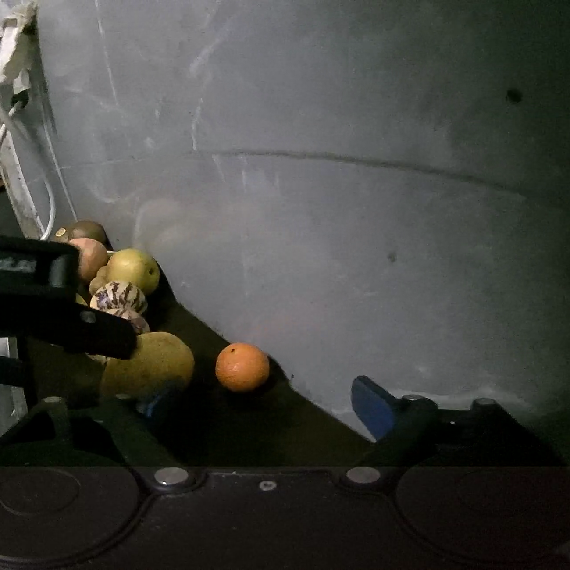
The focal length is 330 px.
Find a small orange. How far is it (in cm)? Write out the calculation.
Position in the image: (243, 366)
Opposite edges: (215, 367), (270, 367)
Size in the image = 270 − 215 = 55 px
Actual size ≈ 3.4 cm
Distance from the camera = focal length × actual size ÷ size in the image = 330 × 3.4 ÷ 55 = 20.4 cm
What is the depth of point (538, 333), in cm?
7.3
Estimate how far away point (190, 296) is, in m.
0.27
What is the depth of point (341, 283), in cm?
13.0
